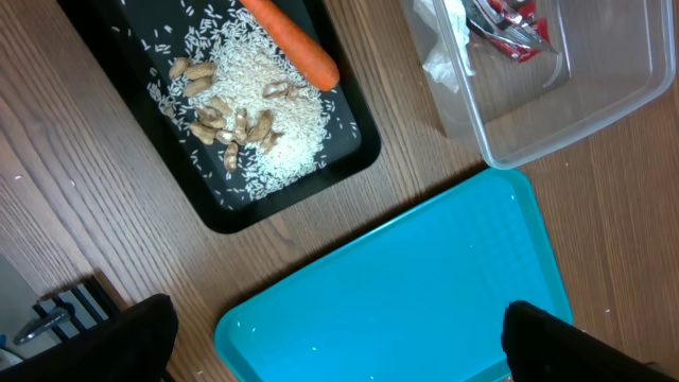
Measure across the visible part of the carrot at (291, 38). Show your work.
True span ≈ 2.3 cm
Edge pixels: (282, 48), (301, 29)
Apparent span = √((301 - 282)² + (48 - 29)²) = 27 px
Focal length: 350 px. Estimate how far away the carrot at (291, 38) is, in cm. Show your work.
Distance = focal length × true span / apparent span = 350 × 2.3 / 27 = 29.8 cm
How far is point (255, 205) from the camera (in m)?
0.36
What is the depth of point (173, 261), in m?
0.37
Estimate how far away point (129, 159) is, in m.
0.33
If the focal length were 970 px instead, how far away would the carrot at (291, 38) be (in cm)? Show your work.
Distance = focal length × true span / apparent span = 970 × 2.3 / 27 = 82.6 cm
